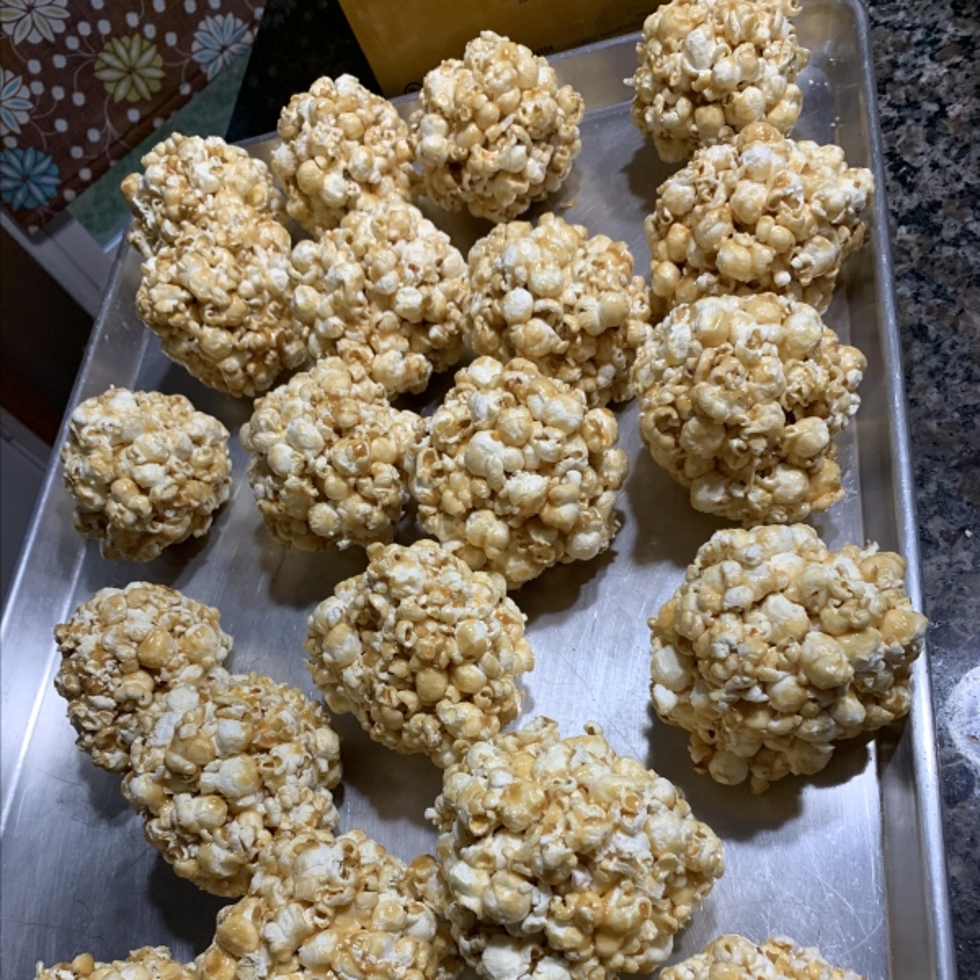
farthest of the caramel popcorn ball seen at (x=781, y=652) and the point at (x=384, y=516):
the point at (x=384, y=516)
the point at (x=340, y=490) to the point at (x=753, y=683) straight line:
0.15 m
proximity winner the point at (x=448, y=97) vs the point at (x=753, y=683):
the point at (x=753, y=683)
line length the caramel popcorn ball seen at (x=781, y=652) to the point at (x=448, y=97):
0.23 m
